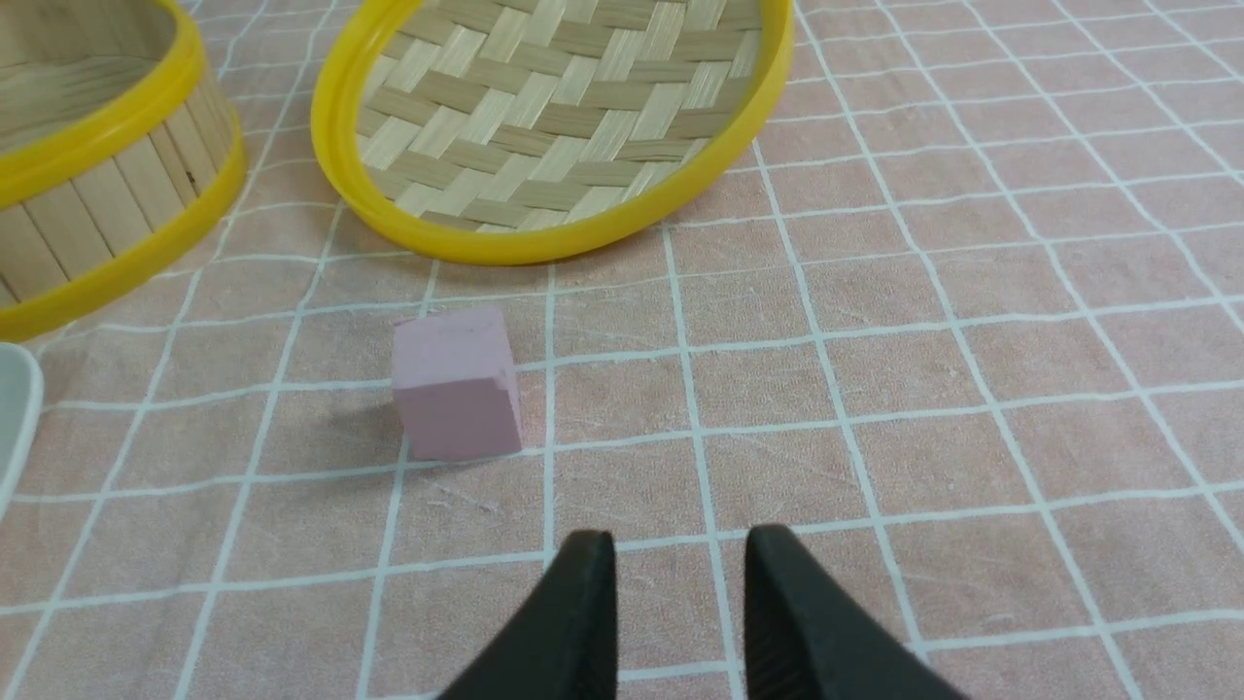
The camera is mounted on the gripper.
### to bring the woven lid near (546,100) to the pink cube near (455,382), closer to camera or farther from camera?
closer

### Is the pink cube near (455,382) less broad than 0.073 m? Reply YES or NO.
YES.

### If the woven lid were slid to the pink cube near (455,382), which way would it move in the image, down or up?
down

